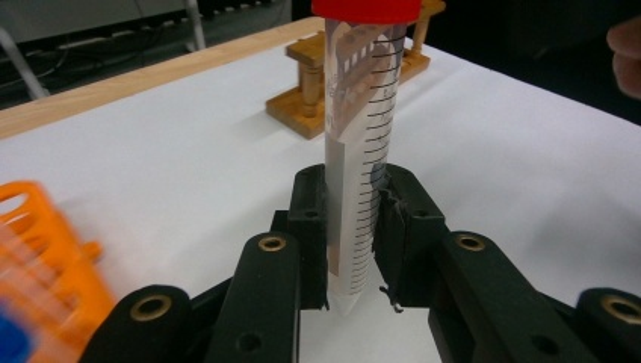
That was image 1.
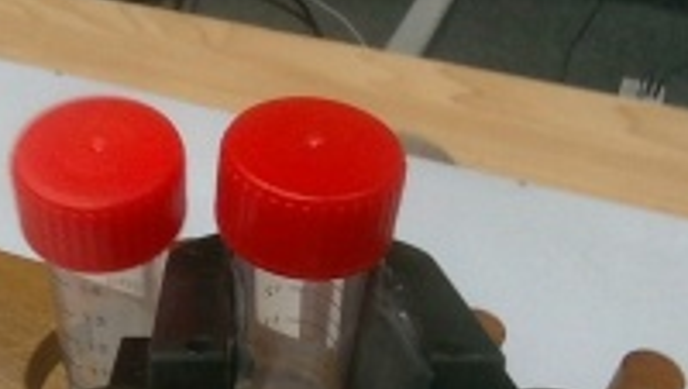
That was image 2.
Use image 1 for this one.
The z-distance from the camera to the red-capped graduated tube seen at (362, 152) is 0.08 m.
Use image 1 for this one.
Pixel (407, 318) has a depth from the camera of 0.21 m.
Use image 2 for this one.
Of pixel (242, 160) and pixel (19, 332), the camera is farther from pixel (19, 332).
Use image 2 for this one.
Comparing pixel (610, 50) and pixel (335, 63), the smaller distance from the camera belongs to pixel (335, 63).
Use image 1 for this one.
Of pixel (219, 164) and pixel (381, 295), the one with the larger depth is pixel (219, 164).
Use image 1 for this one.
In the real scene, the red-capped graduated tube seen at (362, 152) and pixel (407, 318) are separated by 0.17 m, point to point.
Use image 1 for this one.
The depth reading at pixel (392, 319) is 0.21 m.
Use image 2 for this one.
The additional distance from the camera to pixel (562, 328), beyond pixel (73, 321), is 0.16 m.
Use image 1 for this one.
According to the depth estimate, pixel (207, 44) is 1.89 m from the camera.
